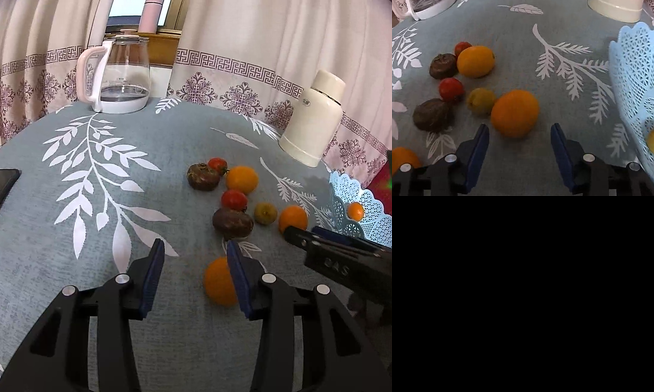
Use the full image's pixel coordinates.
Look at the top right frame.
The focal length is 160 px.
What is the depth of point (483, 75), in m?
0.182
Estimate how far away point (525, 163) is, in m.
0.118
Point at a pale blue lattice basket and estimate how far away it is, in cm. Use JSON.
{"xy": [651, 61], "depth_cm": 14.8}
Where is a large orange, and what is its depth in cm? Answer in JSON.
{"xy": [514, 113], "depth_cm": 11.9}
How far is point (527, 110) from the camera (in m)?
0.120
